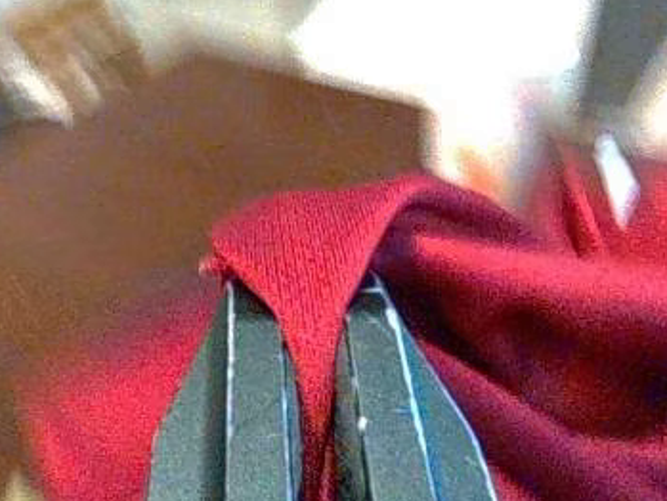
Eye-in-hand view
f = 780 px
- Depth to the red garment at <627, 350>, please. (Unit: m) Leave out the unit.
= 0.119
- Point <459, 465> closer than 0.03 m to the lens? Answer yes or no.
= No.
- What's the z-distance of point <434, 379> from the camera (m)? Leave out the unit.
= 0.084
- Please give distance of the red garment at <627, 350> from point <459, 465>. (Unit: m) Leave out the unit.
= 0.052
- Depth estimate for point <310, 389>, please. (Unit: m) Leave out the unit.
= 0.083
- Of the two, point <459, 287> and point <302, 457>, which is closest to the camera?
= point <302, 457>
- Need depth of point <264, 379> from the camera. (Unit: m) Leave out the unit.
= 0.081
